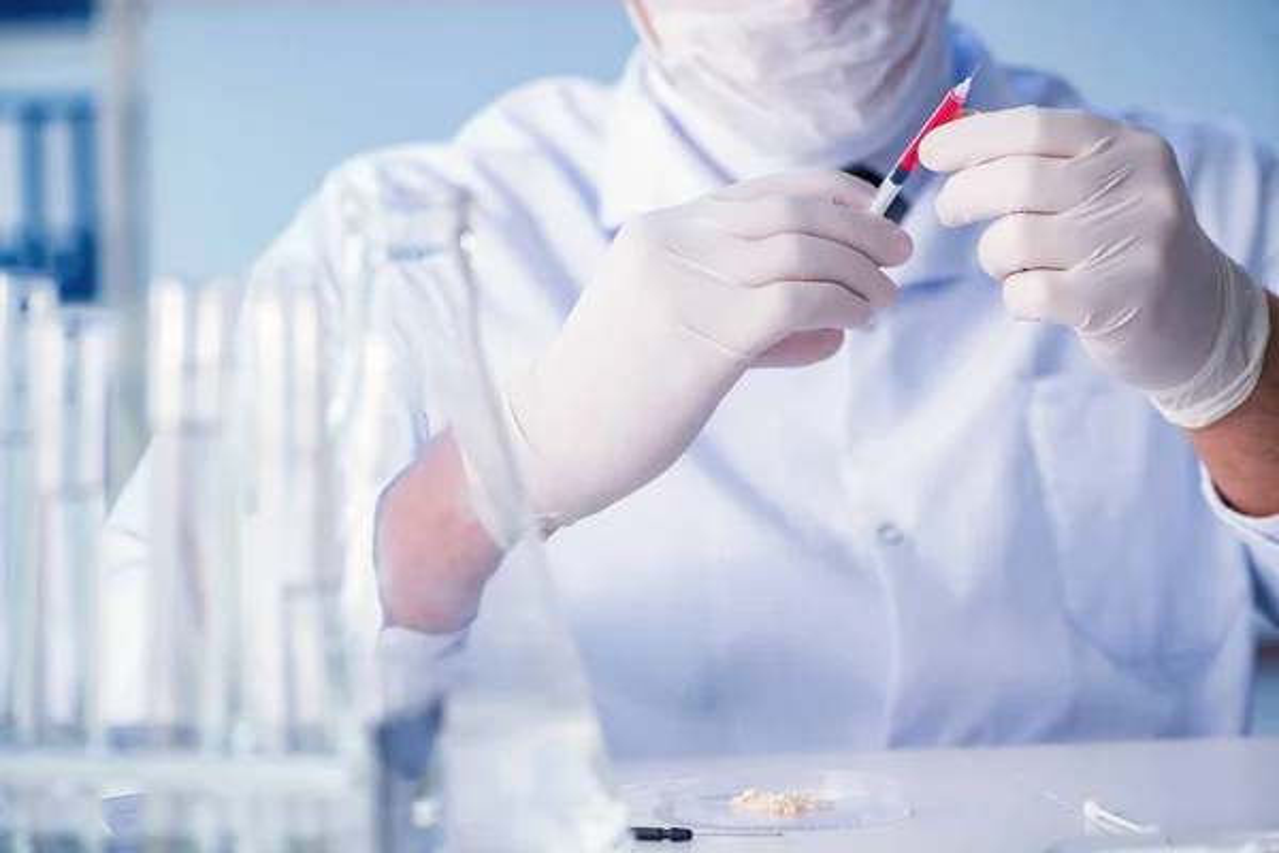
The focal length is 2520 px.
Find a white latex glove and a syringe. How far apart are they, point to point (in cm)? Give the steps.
White latex glove: at (693, 329), depth: about 99.0 cm
Syringe: at (913, 148), depth: about 98.8 cm
Difference across the image: about 11.2 cm
Depth difference = 99.0 - 98.8 = 0.2 cm
Total distance = sqrt(difference across the image^2 + depth difference^2) = sqrt(11.2^2 + 0.2^2) = 11.2 cm
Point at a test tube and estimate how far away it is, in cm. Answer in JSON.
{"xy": [288, 546], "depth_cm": 62.7}
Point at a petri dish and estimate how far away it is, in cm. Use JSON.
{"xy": [808, 783], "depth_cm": 87.3}
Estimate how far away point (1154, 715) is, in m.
1.188
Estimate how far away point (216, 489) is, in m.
0.635
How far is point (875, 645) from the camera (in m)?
1.163
